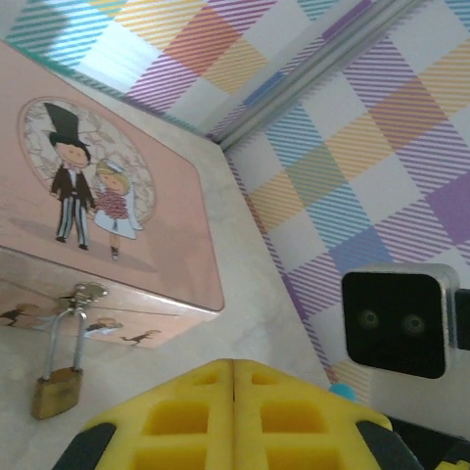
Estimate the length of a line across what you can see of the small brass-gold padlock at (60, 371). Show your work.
Actual size ≈ 7.2 cm
Endpoints: (53, 416), (71, 307)
Size in the image = sqrt((71 - 53)^2 + (416 - 307)^2) = 110 px
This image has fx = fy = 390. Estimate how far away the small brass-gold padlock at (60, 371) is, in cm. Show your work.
Distance from the camera = focal length * actual size / size in the image = 390 * 7.2 / 110 = 25.5 cm
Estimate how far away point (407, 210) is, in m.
0.608
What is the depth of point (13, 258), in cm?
20.0
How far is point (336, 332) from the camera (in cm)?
65.7
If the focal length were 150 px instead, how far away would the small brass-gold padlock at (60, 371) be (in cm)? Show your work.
Distance from the camera = focal length * actual size / size in the image = 150 * 7.2 / 110 = 9.8 cm
